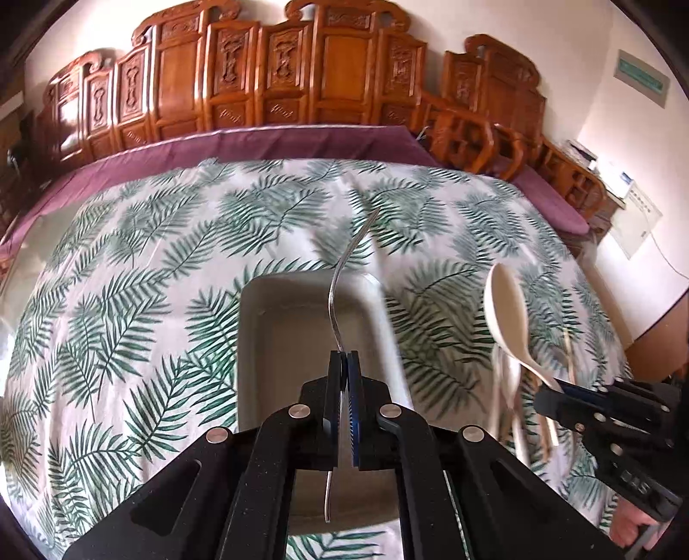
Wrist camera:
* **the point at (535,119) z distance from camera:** 94.8 cm
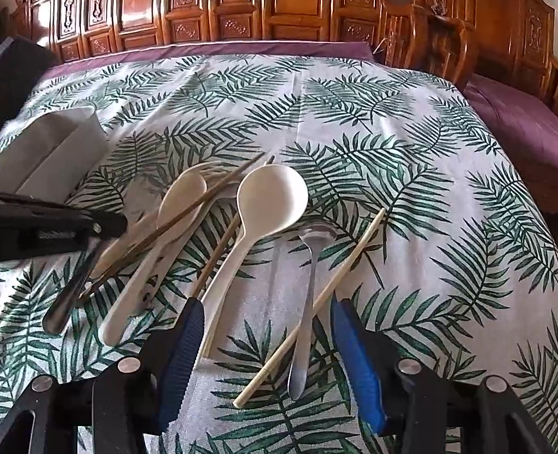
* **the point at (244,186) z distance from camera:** 24.7 cm
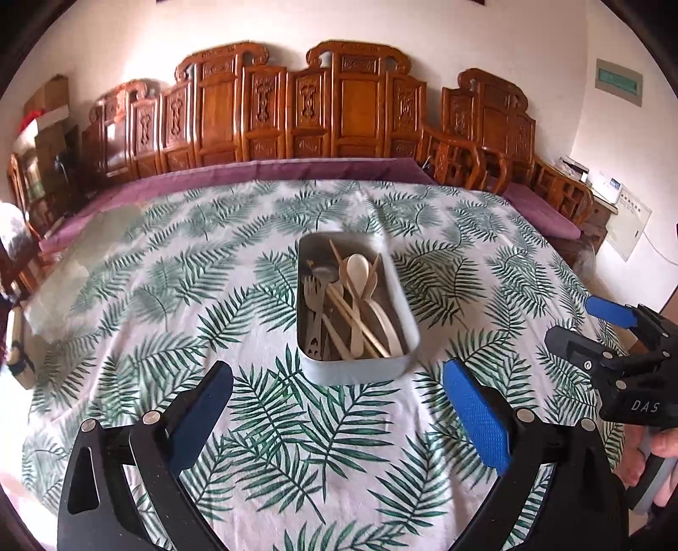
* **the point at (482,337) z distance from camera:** 31.7 cm
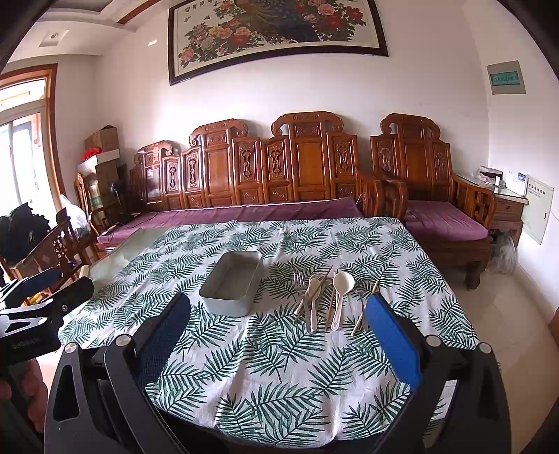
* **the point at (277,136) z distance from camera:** 145.9 cm
